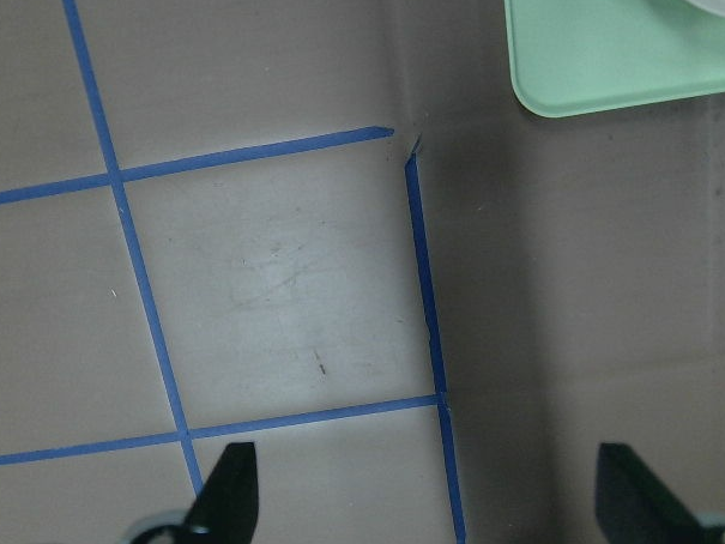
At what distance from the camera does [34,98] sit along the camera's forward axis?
18.32 inches

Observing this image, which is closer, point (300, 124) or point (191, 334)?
point (300, 124)

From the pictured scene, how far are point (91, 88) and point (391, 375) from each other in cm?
35.3

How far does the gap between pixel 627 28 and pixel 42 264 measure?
526 millimetres

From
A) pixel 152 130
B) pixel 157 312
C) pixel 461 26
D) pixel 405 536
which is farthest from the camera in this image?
pixel 405 536

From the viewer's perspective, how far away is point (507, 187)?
18.45 inches

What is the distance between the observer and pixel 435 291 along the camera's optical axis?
1.621 ft

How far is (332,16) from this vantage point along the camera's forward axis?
44.1 centimetres

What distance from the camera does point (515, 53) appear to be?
44.0 cm

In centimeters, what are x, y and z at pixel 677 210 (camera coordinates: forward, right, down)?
(46.6, 26.6, -5.2)

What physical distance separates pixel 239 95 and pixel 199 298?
17.9 centimetres

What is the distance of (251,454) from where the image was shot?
0.13 meters

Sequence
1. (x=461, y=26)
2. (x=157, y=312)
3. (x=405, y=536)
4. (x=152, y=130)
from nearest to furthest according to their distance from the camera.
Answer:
(x=461, y=26) < (x=152, y=130) < (x=157, y=312) < (x=405, y=536)

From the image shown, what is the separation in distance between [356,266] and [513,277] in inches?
5.42

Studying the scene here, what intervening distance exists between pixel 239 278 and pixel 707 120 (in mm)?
412

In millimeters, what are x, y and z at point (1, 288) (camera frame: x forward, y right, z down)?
(508, -323, 15)

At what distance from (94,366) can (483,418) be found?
0.37 m

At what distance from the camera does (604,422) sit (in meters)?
0.52

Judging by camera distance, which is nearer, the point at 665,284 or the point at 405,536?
the point at 665,284

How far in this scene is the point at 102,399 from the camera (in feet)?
1.75

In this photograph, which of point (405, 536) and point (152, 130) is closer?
point (152, 130)

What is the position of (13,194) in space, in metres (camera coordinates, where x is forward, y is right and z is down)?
(0.487, -0.299, -0.066)

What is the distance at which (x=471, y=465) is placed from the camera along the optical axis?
0.54 metres
